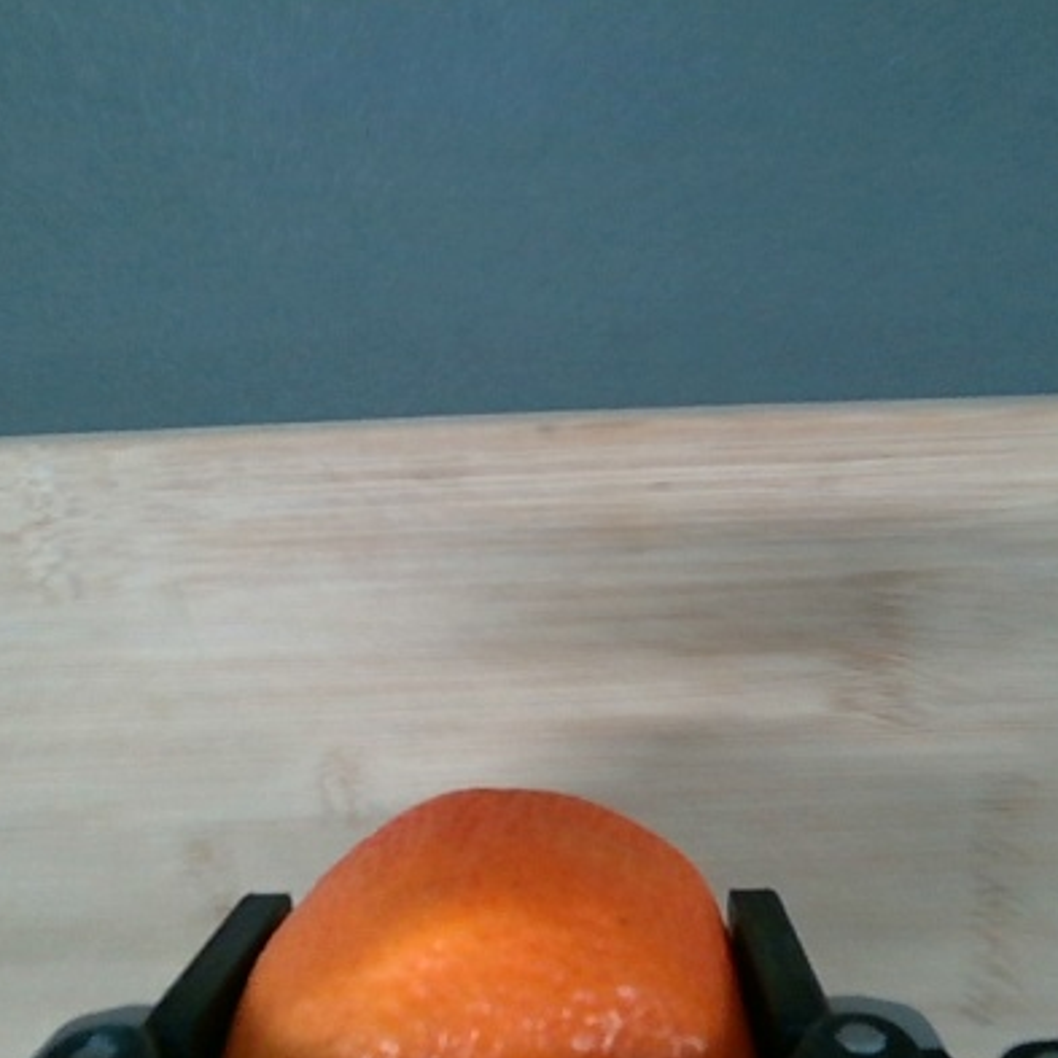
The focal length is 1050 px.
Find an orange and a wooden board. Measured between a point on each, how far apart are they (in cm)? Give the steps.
Orange: pixel (491, 1029), depth ~ 11.0 cm
Wooden board: pixel (52, 695), depth ~ 23.8 cm
Offset across the image ~ 11.4 cm
Depth offset = 23.8 - 11.0 = 12.8 cm
Straight-line distance = sqrt(offset across the image**2 + depth offset**2) = sqrt(11.4**2 + 12.8**2) = 17.1 cm
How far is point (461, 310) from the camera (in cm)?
22.7
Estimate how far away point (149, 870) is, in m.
0.251
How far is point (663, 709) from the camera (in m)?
0.238
